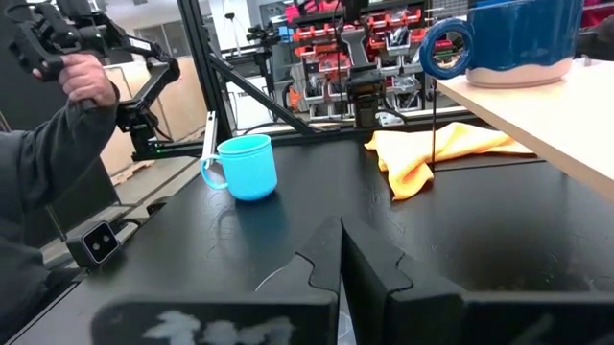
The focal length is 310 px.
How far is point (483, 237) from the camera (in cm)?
34.7
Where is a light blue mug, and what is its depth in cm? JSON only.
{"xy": [246, 158], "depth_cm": 47.9}
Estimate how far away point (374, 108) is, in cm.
72.3
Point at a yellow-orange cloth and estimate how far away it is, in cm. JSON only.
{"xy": [463, 139], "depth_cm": 56.6}
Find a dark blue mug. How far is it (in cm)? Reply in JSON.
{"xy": [519, 33], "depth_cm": 31.5}
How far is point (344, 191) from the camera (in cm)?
50.2
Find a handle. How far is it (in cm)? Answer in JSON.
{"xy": [451, 25], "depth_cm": 35.0}
